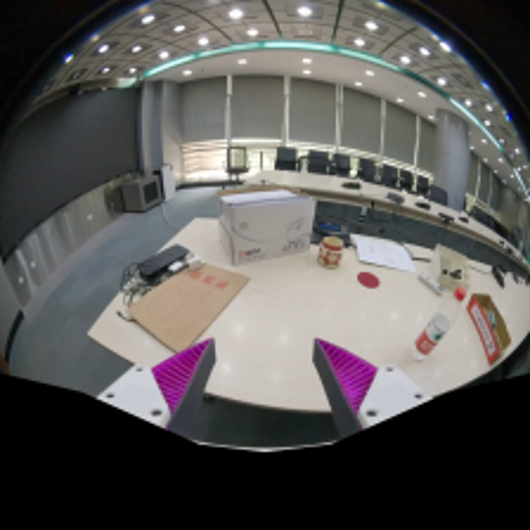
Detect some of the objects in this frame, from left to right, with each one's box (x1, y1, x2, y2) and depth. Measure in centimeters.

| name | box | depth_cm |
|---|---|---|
| black electronic device | [137, 244, 189, 279] | 63.8 |
| white cardboard box | [220, 189, 315, 265] | 66.7 |
| black office chair | [225, 147, 248, 182] | 450.3 |
| black office chair | [274, 147, 298, 170] | 417.6 |
| black office chair | [308, 149, 329, 175] | 421.1 |
| black office chair | [329, 154, 350, 177] | 432.7 |
| white paper sheet | [355, 234, 416, 272] | 83.5 |
| black office chair | [357, 159, 376, 182] | 429.8 |
| black office chair | [381, 166, 397, 187] | 419.1 |
| black office chair | [400, 170, 414, 194] | 435.1 |
| black office chair | [416, 175, 431, 196] | 434.8 |

